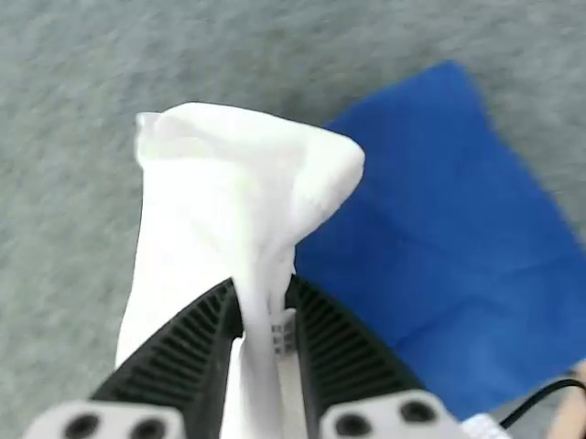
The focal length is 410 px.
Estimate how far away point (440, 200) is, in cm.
20.9
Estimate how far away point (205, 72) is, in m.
0.251
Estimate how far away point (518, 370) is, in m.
0.197
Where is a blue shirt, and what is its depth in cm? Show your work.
Pixel: (439, 220)
Edges: (341, 116), (531, 388)
Size in the image = sqrt((531 - 341)^2 + (388 - 116)^2) = 332 px
Physical size ≈ 16.1 cm
Distance = focal length * physical size / size in the image = 410 * 16.1 / 332 = 19.9 cm
